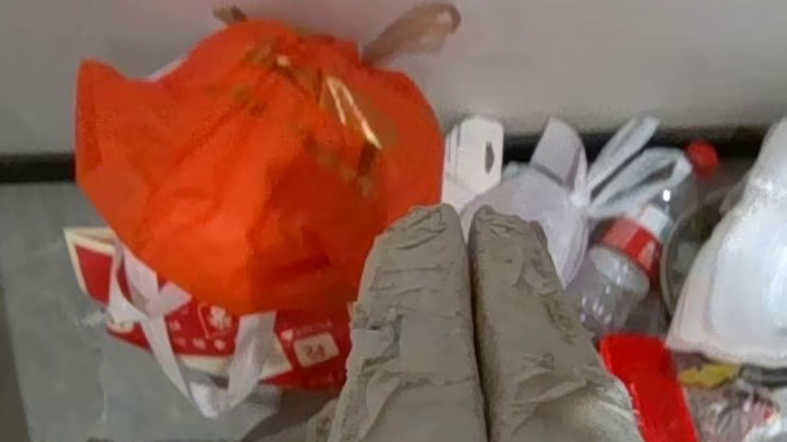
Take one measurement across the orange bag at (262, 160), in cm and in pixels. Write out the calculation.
True size ~ 23.7 cm
Edge pixels: (77, 167), (441, 155)
Apparent size = sqrt((441 - 77)**2 + (167 - 155)**2) = 364 px
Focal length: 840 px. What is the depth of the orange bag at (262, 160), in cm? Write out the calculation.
Depth = focal length * true size / apparent size = 840 * 23.7 / 364 = 54.7 cm
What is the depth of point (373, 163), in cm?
55.0
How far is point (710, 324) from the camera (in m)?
0.638
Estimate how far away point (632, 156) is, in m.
0.754
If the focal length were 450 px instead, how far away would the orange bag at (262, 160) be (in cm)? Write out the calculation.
Depth = focal length * true size / apparent size = 450 * 23.7 / 364 = 29.3 cm
